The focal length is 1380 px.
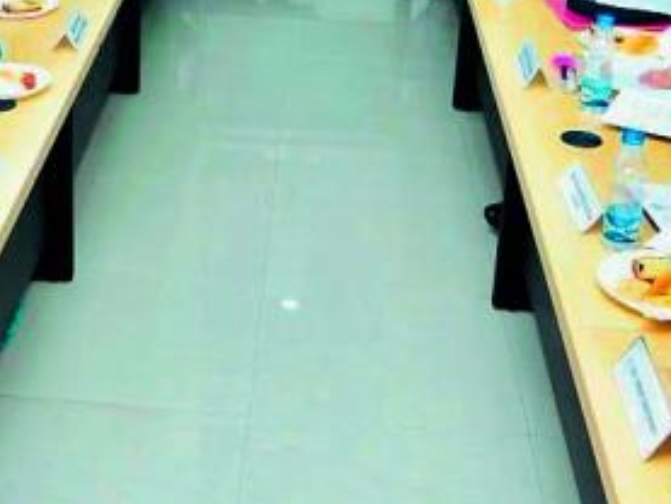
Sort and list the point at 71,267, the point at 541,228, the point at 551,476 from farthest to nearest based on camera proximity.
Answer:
the point at 71,267 > the point at 551,476 > the point at 541,228

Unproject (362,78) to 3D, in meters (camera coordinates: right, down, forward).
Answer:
(0.09, -0.58, 4.64)

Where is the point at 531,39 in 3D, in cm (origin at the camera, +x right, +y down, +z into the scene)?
(43, -47, 309)

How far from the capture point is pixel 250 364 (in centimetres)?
296

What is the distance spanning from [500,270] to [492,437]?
54 centimetres

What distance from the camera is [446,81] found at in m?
4.67

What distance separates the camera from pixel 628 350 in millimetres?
1828

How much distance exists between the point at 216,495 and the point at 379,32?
2.90 m

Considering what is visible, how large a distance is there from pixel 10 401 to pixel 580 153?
122cm

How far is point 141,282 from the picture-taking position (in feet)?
10.6

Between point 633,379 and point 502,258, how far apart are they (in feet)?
4.70

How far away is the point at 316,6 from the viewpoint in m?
5.38

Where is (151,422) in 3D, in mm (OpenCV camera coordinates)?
(-365, 336, 2728)

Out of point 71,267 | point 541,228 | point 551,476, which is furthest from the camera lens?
point 71,267

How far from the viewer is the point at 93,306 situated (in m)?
3.12

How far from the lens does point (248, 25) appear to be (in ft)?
16.7

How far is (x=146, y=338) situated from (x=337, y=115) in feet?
4.93

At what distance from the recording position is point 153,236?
3.47 m

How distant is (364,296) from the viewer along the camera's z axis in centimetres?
327

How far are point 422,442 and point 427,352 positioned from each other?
355mm

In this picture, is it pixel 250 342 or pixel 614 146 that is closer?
pixel 614 146

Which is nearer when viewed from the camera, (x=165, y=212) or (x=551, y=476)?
(x=551, y=476)
